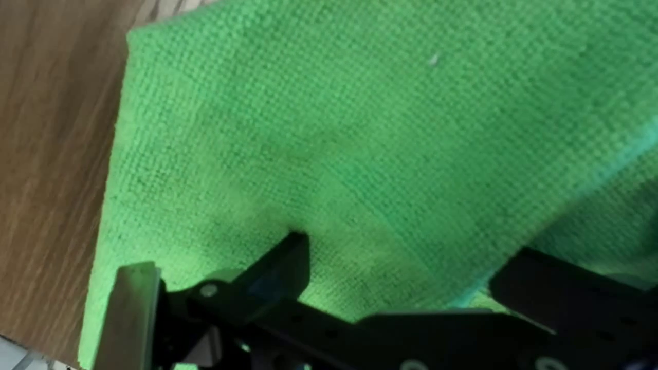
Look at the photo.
### Judging from the image, how far is the spot at <169, 106> from the spot at <0, 156> (centimetres)?
8

### Quick check: how far is the spot at <43, 325> from the spot at <46, 238> (centimetres)?
6

### distance camera the spot at <46, 238>
I need it in centimetres.
16

### Depth to the spot at <0, 156>, please. I need it in centimetres.
15

### So how far away from us is the spot at <60, 92> in this picture (centimetres)?
13

